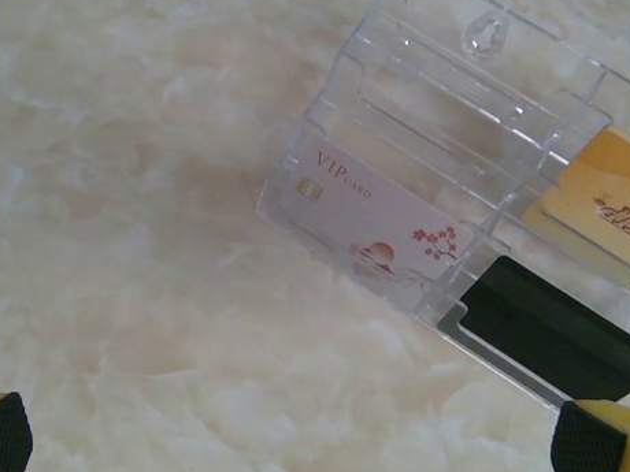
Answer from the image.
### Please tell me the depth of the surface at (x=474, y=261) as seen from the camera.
250 millimetres.

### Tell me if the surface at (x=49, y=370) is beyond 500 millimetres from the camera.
No.

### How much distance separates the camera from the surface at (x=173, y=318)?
252 millimetres.

